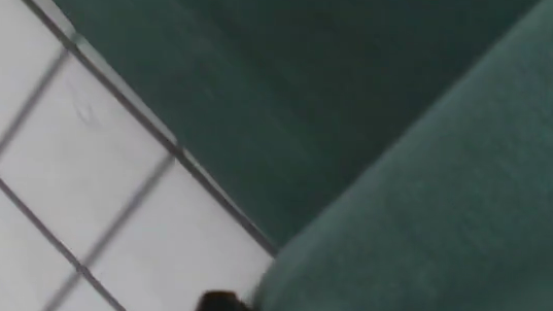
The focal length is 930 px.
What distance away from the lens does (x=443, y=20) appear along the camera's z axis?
206mm

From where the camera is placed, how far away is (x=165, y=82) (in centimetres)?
23.3

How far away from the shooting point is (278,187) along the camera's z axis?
229mm

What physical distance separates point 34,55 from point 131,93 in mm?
30

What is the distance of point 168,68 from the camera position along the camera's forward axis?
23.2cm

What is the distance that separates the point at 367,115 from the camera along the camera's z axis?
21.7 cm

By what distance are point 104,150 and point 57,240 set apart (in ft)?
0.103

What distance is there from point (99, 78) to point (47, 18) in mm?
21

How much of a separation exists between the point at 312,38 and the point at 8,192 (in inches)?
3.97

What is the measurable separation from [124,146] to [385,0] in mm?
80

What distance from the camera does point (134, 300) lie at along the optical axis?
25.3 cm

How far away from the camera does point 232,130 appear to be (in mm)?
230

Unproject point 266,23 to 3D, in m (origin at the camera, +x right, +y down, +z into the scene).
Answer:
(-0.002, -0.031, 0.220)

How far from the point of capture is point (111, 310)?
25.6cm

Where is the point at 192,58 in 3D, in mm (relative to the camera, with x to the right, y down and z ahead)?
(-21, -24, 229)

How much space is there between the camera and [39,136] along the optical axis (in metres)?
0.251

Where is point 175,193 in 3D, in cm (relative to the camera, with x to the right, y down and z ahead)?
(-2.6, 1.0, 24.1)
